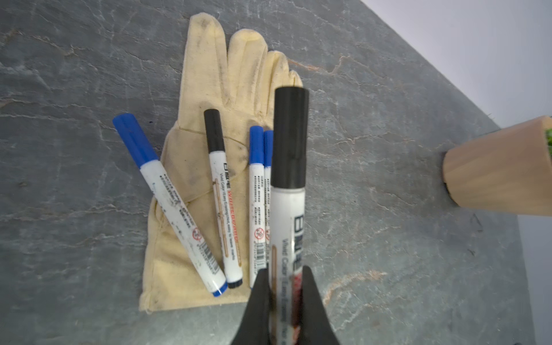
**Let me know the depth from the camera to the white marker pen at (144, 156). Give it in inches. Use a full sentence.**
The depth of the white marker pen at (144, 156) is 5 inches.

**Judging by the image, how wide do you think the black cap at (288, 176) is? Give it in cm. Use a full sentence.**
The real-world width of the black cap at (288, 176) is close to 1 centimetre.

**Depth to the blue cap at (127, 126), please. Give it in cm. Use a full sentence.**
The camera sees the blue cap at (127, 126) at a depth of 13 centimetres.

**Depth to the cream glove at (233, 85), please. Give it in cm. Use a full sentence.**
The cream glove at (233, 85) sits 19 centimetres from the camera.

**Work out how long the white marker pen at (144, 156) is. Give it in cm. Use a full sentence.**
Judging from the image, the white marker pen at (144, 156) is about 14 centimetres long.

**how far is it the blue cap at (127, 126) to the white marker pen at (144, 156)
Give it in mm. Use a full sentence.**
Between the blue cap at (127, 126) and the white marker pen at (144, 156), the distance is 21 millimetres.

